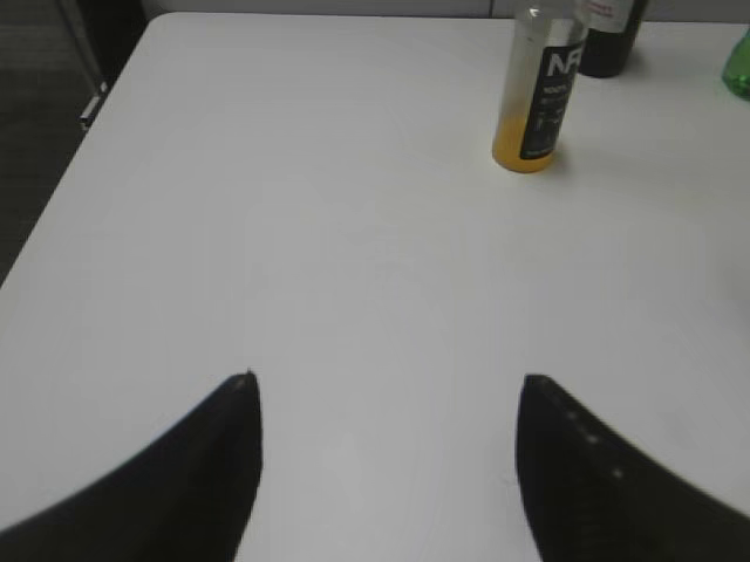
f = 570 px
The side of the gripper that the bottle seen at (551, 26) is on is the right.
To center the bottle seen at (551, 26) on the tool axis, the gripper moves 4.6 inches right and 3.4 inches up.
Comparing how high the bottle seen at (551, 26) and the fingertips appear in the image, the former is higher.
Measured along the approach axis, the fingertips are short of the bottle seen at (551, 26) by 13.3 inches.
